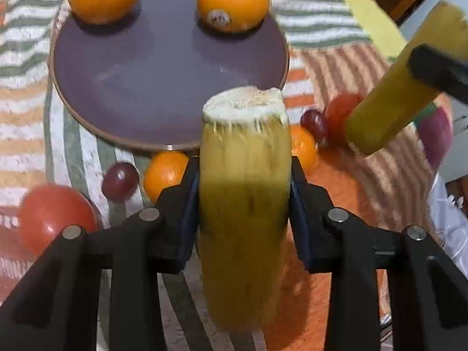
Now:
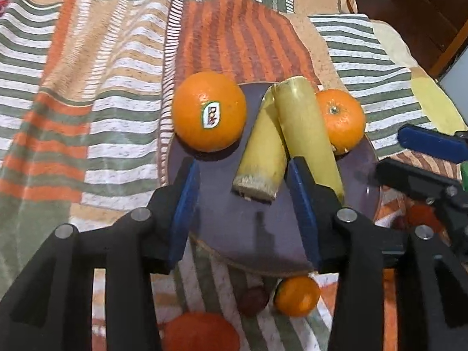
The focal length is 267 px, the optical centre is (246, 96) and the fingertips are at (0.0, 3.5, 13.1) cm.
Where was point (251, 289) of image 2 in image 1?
[118, 165]
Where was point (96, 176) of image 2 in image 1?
[0, 58]
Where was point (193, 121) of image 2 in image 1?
out of view
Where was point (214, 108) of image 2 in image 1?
out of view
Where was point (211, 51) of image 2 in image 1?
out of view
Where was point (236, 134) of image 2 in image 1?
[125, 2]
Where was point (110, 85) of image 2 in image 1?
out of view
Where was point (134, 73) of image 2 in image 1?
out of view
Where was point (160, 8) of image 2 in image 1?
out of view
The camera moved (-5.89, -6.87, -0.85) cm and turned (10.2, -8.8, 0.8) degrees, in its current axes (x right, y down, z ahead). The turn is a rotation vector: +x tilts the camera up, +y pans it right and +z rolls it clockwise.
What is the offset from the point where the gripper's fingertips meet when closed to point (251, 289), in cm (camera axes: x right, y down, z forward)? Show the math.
Match in image 1: (118, 165)
Lens distortion: too large to triangulate
Estimated depth ≈ 15.3 cm
Right of the camera ≈ 0.4 cm
Down from the camera ≈ 13.7 cm
From the fingertips = (right, down, depth) - fingertips = (0.4, 13.7, 15.3) - (0.0, 3.5, 13.1) = (0.4, 10.2, 2.2) cm
Between the fingers? no
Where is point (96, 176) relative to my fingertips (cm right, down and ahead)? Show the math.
Match in image 1: (0, 58)
Lens distortion: too large to triangulate
Estimated depth ≈ 20.1 cm
Right of the camera ≈ -13.2 cm
Down from the camera ≈ 7.0 cm
From the fingertips = (right, down, depth) - fingertips = (-13.2, 7.0, 20.1) - (0.0, 3.5, 13.1) = (-13.2, 3.5, 7.0) cm
Between the fingers? no
